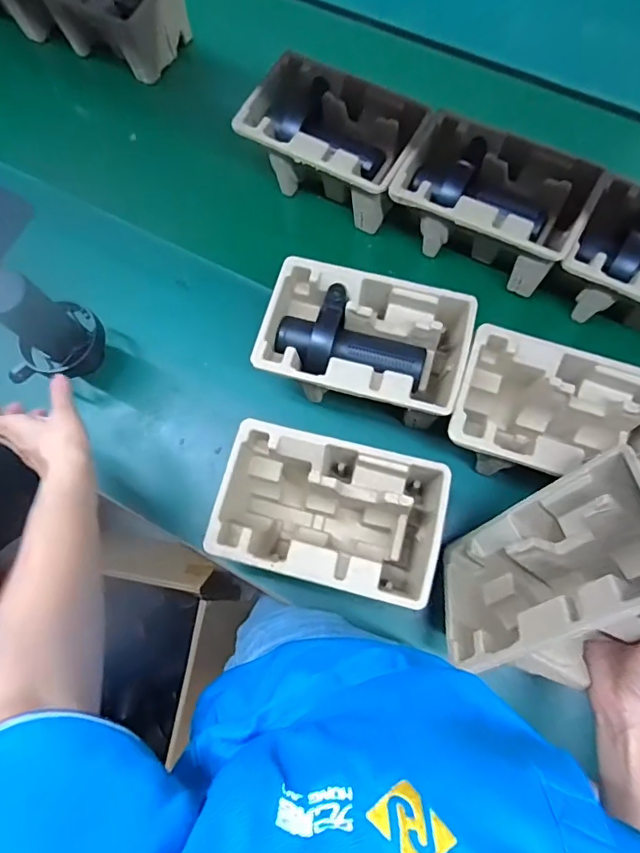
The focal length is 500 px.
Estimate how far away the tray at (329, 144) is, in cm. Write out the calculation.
Edges: (242, 104), (394, 174)
Real size ~ 22.9 cm
Apparent size = sqrt((394 - 242)**2 + (174 - 104)**2) = 167 px
Distance from the camera = focal length * real size / apparent size = 500 * 22.9 / 167 = 68.6 cm
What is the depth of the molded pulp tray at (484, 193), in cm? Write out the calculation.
Edges: (398, 167), (573, 242)
Real size ~ 24.7 cm
Apparent size = sqrt((573 - 398)**2 + (242 - 167)**2) = 190 px
Distance from the camera = focal length * real size / apparent size = 500 * 24.7 / 190 = 65.0 cm
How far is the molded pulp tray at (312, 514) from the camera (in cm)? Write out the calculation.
Edges: (219, 486), (441, 543)
Real size ~ 25.6 cm
Apparent size = sqrt((441 - 219)**2 + (543 - 486)**2) = 229 px
Distance from the camera = focal length * real size / apparent size = 500 * 25.6 / 229 = 55.9 cm
